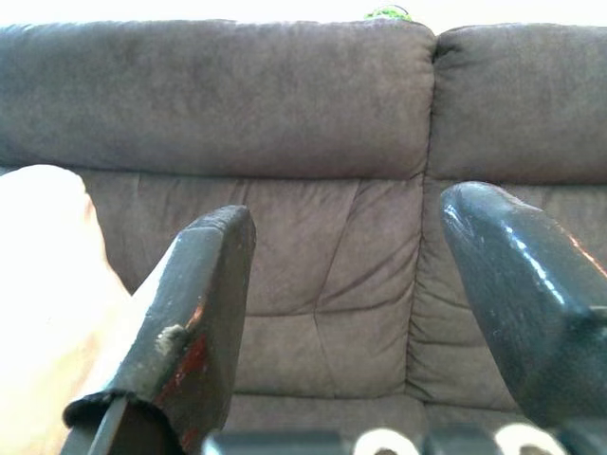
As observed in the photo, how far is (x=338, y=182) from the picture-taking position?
1.749ft

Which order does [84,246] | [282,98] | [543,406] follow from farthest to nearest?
1. [282,98]
2. [84,246]
3. [543,406]

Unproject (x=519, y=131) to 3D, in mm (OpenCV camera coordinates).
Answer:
(273, -112, 481)

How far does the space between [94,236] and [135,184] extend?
126mm

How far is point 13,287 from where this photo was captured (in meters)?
0.309

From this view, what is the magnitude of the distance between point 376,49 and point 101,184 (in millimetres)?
415

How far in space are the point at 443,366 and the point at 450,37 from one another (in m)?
0.454

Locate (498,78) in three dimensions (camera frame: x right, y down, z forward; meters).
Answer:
(0.244, -0.178, 0.476)

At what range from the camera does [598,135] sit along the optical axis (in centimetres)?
46.9

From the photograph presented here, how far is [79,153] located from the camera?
0.525 m

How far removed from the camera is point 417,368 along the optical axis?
55.5 centimetres

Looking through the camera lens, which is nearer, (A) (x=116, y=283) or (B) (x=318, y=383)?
(A) (x=116, y=283)

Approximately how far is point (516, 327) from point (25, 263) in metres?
0.383

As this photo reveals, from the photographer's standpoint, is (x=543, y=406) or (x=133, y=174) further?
(x=133, y=174)

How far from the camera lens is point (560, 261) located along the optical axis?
0.199 feet

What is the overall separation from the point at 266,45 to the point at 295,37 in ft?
0.126

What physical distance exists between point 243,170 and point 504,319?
1.554ft

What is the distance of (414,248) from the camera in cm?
54.0

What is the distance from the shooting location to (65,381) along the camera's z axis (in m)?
0.315

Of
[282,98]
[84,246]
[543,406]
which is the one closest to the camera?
[543,406]

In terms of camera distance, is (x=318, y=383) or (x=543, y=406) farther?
(x=318, y=383)

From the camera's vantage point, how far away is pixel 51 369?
1.006 feet

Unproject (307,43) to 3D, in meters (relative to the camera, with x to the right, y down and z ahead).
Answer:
(0.005, -0.223, 0.479)
